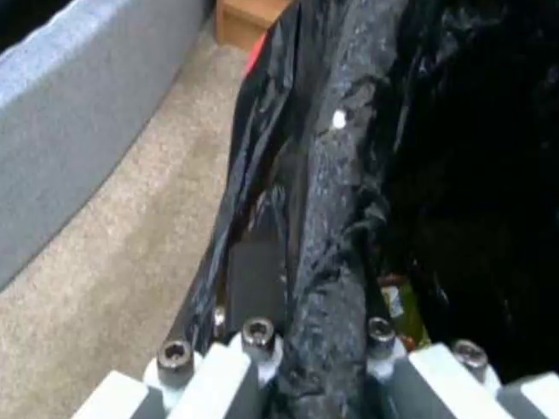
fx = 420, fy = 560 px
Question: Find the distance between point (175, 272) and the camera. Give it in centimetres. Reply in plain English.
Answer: From the lens, point (175, 272) is about 53.9 centimetres away.

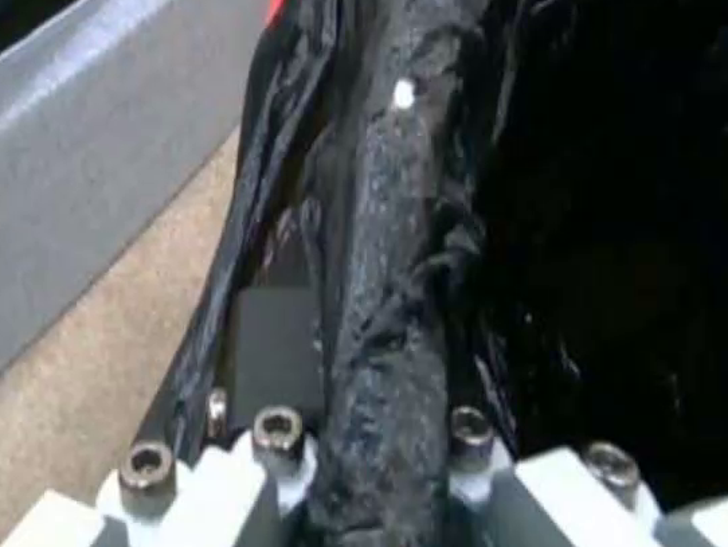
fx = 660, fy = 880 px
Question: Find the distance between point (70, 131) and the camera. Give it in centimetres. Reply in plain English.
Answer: From the lens, point (70, 131) is about 47.4 centimetres away.

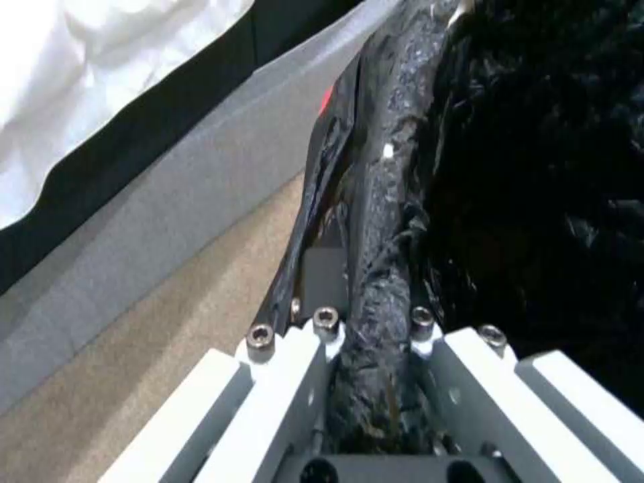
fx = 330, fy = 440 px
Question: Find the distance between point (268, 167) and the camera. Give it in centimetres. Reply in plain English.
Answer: From the lens, point (268, 167) is about 60.1 centimetres away.

